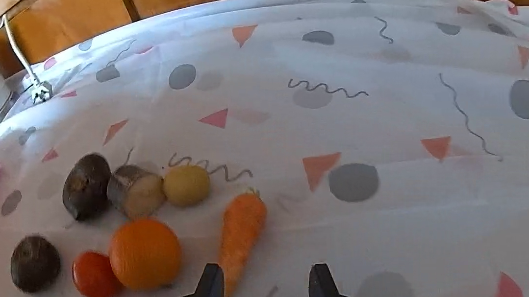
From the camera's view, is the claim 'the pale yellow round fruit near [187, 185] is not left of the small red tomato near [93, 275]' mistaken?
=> no
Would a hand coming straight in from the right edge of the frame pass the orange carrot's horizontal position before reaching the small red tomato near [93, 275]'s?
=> yes
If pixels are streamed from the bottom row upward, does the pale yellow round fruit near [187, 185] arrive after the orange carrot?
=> yes
